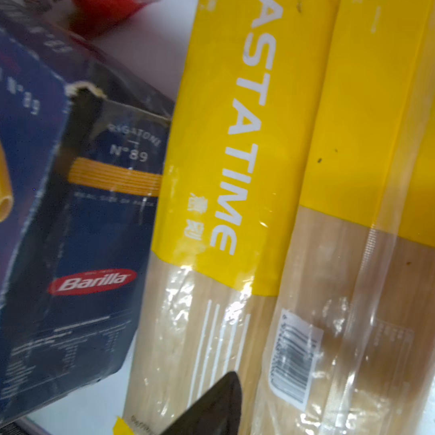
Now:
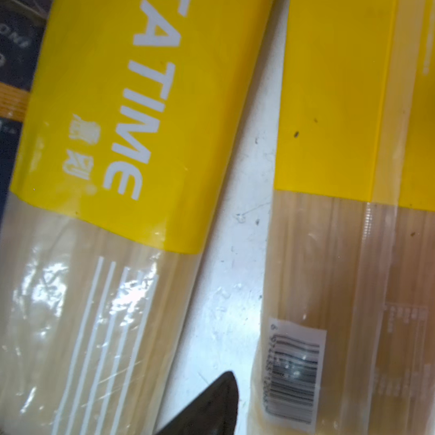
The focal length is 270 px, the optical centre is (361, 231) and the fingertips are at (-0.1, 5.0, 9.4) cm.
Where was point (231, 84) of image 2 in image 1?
[300, 153]
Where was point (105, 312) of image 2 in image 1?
[213, 344]
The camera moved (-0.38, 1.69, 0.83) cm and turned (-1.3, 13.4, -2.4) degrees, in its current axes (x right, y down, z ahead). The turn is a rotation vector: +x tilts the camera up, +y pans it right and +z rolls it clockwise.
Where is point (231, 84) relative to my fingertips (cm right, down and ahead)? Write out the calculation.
In image 1: (300, 153)
Lens distortion: small
Without the rotation = (300, 153) rotated by (1.3, -13.4, 2.4) degrees = (232, 135)
Shift in y = 135 - 84 = 51 px
Pixels from centre = 135 - 231 = -96 px
Depth = (focal length × move down - pixels from centre × move ahead) / shift = (270 × 1.69 - (-96) × 0.83) / 51 = (456.3 - (-79.68)) / 51 = 535.98 / 51 = 10.5 cm
Right of the camera ≈ -5.0 cm
Down from the camera ≈ -5.4 cm
From the fingertips = (right, down, depth) - fingertips = (-5.0, -5.4, 10.5) - (-0.1, 5.0, 9.4) = (-4.9, -10.4, 1.1) cm
Would the fingertips close on that exact spot? no
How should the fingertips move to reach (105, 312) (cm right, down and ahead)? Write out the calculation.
In image 1: (213, 344)
Lens distortion: small, but non-square pixels can throw off triangulation
Estimated depth ≈ 11.5 cm
Right of the camera ≈ -10.9 cm
Down from the camera ≈ 3.2 cm
From the fingertips = (right, down, depth) - fingertips = (-10.9, 3.2, 11.5) - (-0.1, 5.0, 9.4) = (-10.8, -1.8, 2.1) cm
Would the fingertips close on that exact spot? no
